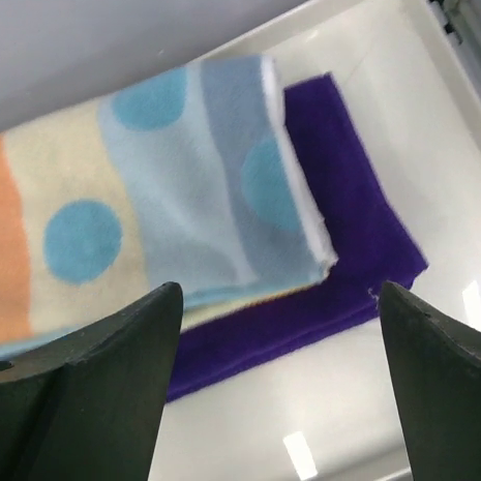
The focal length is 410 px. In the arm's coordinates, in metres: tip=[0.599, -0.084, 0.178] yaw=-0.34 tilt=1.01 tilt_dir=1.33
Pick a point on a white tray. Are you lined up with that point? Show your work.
White tray: pixel (455, 191)
Spot straight below the gripper: (301, 290)
Offset right in the image ≈ 0.093 m
Offset up in the image ≈ 0.063 m
Image right, in the arm's axes = (cos(yaw), sin(yaw)) = (cos(-0.34), sin(-0.34)) = (0.943, -0.333)
Image up, in the arm's axes = (-sin(yaw), cos(yaw)) = (0.333, 0.943)
Move = offset right · image right + offset up · image up = 0.093 · (0.943, -0.333) + 0.063 · (0.333, 0.943) = (0.109, 0.028) m
Goal = tip + move = (0.599, -0.084) + (0.109, 0.028) = (0.708, -0.056) m
Distance to move = √(0.109² + 0.028²) = 0.113 m
Lined up (within 0.02 m)? 0.113 ≥ 0.02, so no
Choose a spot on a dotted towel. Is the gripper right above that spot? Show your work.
Dotted towel: pixel (115, 223)
Spot straight below the gripper: (301, 290)
Offset right in the image ≈ -0.099 m
Offset up in the image ≈ 0.035 m
Image right, in the arm's axes = (cos(yaw), sin(yaw)) = (cos(-0.34), sin(-0.34)) = (0.943, -0.333)
Image up, in the arm's axes = (-sin(yaw), cos(yaw)) = (0.333, 0.943)
Move = offset right · image right + offset up · image up = -0.099 · (0.943, -0.333) + 0.035 · (0.333, 0.943) = (-0.082, 0.066) m
Goal = tip + move = (0.599, -0.084) + (-0.082, 0.066) = (0.517, -0.018) m
Distance to move = √((-0.082)² + 0.066²) = 0.105 m
Lined up (within 0.02 m)? 0.105 ≥ 0.02, so no
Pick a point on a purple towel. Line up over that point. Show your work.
Purple towel: pixel (353, 223)
Spot straight below the gripper: (301, 290)
Offset right in the image ≈ 0.028 m
Offset up in the image ≈ 0.038 m
Image right, in the arm's axes = (cos(yaw), sin(yaw)) = (cos(-0.34), sin(-0.34)) = (0.943, -0.333)
Image up, in the arm's axes = (-sin(yaw), cos(yaw)) = (0.333, 0.943)
Move = offset right · image right + offset up · image up = 0.028 · (0.943, -0.333) + 0.038 · (0.333, 0.943) = (0.039, 0.027) m
Goal = tip + move = (0.599, -0.084) + (0.039, 0.027) = (0.638, -0.057) m
Distance to move = √(0.039² + 0.027²) = 0.047 m
Lined up already (within 0.02 m)? 0.047 ≥ 0.02, so no
